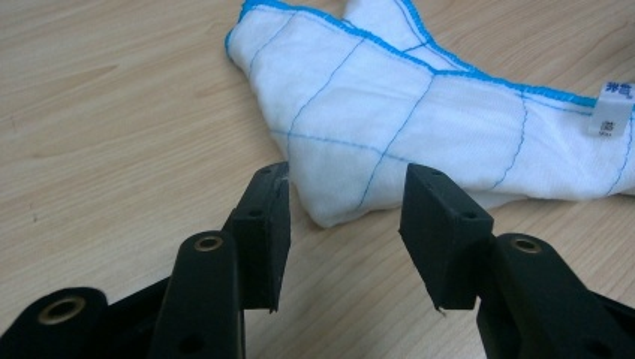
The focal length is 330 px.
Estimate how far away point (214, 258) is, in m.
0.066
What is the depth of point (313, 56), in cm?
17.5
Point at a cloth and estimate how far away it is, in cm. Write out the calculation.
Location: (372, 108)
Endpoints: (257, 99), (599, 197)
Apparent size = sqrt((599 - 257)^2 + (197 - 99)^2) = 356 px
Real size ≈ 17.1 cm
Depth = focal length * real size / apparent size = 330 * 17.1 / 356 = 15.9 cm
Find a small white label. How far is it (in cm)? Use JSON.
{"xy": [616, 100], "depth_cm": 14.3}
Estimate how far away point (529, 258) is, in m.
0.064
